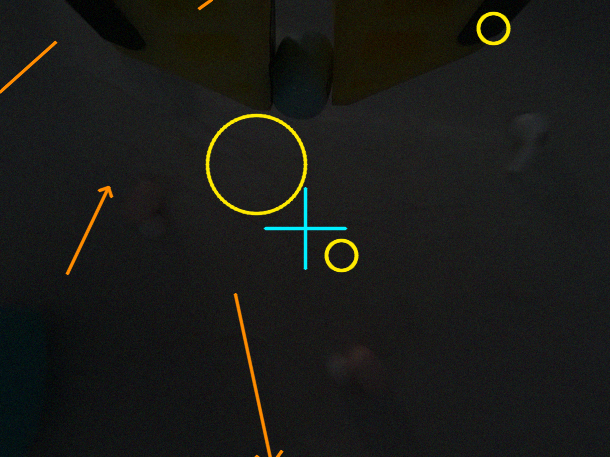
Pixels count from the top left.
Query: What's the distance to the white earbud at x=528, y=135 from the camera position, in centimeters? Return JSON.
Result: {"result_cm": 19.1}
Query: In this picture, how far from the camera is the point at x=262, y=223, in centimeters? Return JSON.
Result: {"result_cm": 18.8}
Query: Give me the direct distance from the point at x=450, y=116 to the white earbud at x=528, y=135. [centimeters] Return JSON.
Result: {"result_cm": 4.0}
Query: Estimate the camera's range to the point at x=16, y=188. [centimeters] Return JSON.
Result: {"result_cm": 18.7}
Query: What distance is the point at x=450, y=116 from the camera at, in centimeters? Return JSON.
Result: {"result_cm": 19.8}
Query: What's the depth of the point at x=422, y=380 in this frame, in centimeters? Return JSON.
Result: {"result_cm": 18.1}
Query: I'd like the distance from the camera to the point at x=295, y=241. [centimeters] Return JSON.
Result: {"result_cm": 18.8}
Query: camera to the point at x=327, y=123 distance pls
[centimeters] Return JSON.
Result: {"result_cm": 19.6}
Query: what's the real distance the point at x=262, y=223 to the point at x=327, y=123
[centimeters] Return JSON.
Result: {"result_cm": 6.2}
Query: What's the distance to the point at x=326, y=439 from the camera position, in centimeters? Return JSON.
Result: {"result_cm": 17.6}
